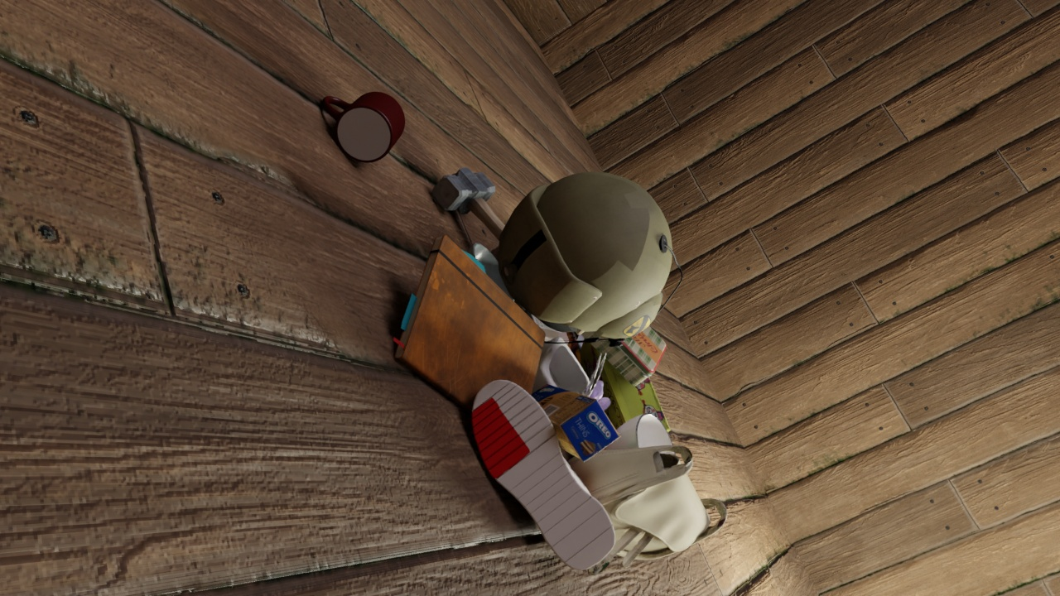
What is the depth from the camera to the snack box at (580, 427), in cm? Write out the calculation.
Edges: (548, 385), (591, 457)
True span across the view ≈ 10.5 cm
Span in pixels = √((591 − 548)² + (457 − 385)²) = 84 px
Focal length ≈ 760 px
Depth = focal length × true span ÷ span in pixels = 760 × 10.5 ÷ 84 = 95.0 cm
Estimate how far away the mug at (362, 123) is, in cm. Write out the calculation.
Edges: (320, 109), (402, 109)
True span across the view ≈ 10.5 cm
Span in pixels = 402 − 320 = 82 px
Depth = focal length × true span ÷ span in pixels = 760 × 10.5 ÷ 82 = 97.3 cm
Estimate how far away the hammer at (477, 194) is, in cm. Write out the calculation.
Edges: (441, 177), (577, 332)
True span across the view ≈ 32.2 cm
Span in pixels = √((577 − 441)² + (332 − 177)²) = 206 px
Depth = focal length × true span ÷ span in pixels = 760 × 32.2 ÷ 206 = 118.8 cm
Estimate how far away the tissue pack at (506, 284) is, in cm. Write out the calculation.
Edges: (478, 251), (562, 342)
True span across the view ≈ 20.1 cm
Span in pixels = √((562 − 478)² + (342 − 251)²) = 124 px
Depth = focal length × true span ÷ span in pixels = 760 × 20.1 ÷ 124 = 123.2 cm
